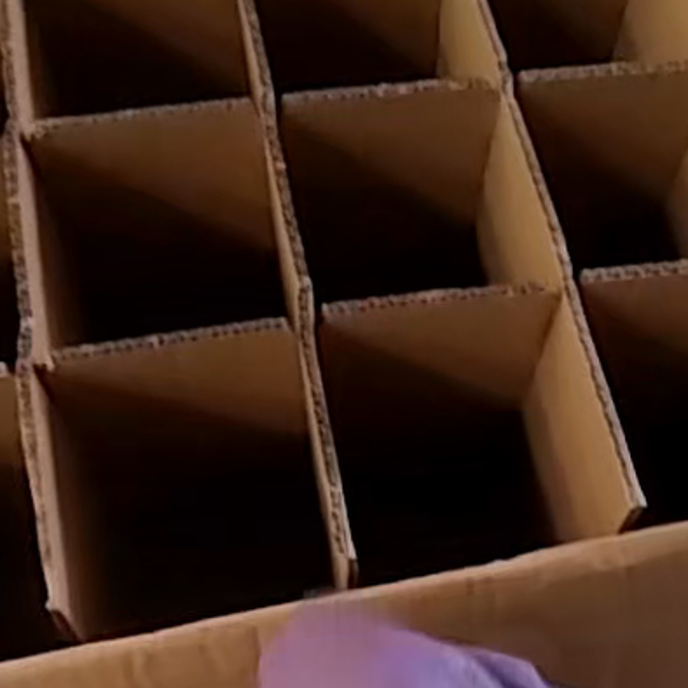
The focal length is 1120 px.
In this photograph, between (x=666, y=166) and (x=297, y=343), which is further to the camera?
(x=666, y=166)

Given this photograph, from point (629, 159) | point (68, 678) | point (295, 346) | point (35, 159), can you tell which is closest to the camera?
point (68, 678)

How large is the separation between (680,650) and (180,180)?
0.277 m

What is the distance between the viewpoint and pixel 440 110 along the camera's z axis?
1.567 ft

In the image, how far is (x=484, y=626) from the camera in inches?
14.68

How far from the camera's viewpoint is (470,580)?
0.370m

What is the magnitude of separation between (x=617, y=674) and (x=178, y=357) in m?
0.201

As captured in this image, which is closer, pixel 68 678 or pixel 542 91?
pixel 68 678

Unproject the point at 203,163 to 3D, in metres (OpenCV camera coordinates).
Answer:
(-0.059, -0.076, 0.476)

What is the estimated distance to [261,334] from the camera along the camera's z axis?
417 millimetres

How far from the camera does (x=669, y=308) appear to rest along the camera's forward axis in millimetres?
436

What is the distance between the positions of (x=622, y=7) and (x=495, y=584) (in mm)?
353

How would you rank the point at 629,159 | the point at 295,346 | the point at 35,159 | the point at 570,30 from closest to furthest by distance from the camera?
the point at 295,346 → the point at 35,159 → the point at 629,159 → the point at 570,30

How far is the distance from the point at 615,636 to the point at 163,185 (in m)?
0.261

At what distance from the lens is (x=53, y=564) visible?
38.1 cm

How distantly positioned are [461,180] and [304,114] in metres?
0.089

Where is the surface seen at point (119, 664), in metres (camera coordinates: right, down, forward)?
(-0.071, 0.102, 0.363)

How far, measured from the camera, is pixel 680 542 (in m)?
0.373

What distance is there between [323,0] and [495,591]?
31.9 cm

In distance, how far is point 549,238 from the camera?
1.431 ft

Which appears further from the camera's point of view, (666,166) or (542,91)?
(666,166)

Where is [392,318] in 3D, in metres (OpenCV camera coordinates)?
(0.018, -0.010, 0.424)

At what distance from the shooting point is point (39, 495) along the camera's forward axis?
1.279 ft
